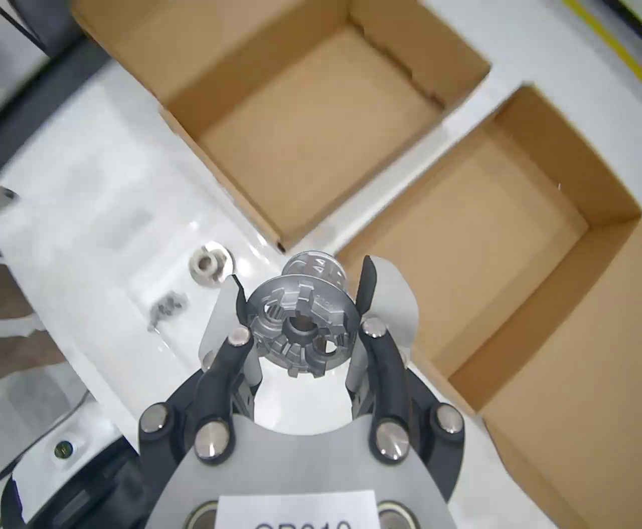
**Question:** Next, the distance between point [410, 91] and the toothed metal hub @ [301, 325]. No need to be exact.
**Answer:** 362 millimetres

